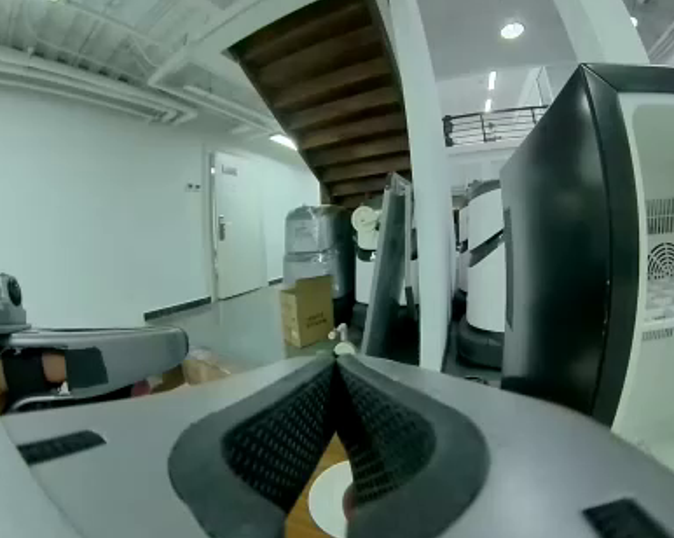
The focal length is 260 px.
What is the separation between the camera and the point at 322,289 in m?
2.204

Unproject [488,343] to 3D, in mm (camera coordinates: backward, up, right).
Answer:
(-1401, -444, 859)

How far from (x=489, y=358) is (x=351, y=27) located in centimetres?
280.7

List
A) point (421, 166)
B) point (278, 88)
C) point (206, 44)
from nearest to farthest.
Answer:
point (421, 166) → point (206, 44) → point (278, 88)

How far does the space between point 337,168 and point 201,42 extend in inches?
88.62

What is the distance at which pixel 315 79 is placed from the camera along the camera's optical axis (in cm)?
232.8

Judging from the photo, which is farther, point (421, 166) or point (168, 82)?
point (168, 82)

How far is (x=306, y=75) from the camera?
7.568 ft

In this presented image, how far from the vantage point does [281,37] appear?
1.848 meters

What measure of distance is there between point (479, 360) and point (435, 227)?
85.5 centimetres

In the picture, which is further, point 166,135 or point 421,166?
point 166,135

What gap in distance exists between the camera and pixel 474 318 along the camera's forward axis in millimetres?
1538

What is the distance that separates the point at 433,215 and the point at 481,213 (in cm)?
38.9

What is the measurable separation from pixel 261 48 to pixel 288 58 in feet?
0.999

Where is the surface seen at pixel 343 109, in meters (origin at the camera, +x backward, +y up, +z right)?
(-2.493, 1.698, 0.070)

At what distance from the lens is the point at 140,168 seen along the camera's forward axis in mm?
2875

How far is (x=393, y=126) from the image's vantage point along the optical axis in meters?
2.567

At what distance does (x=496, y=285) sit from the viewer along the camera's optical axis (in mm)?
1348

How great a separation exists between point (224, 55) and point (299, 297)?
2491mm

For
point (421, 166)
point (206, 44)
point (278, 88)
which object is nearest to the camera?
point (421, 166)

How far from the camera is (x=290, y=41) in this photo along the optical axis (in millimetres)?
1905

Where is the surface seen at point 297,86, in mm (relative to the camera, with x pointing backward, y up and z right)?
(-2433, 1974, -433)

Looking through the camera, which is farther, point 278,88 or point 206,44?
point 278,88
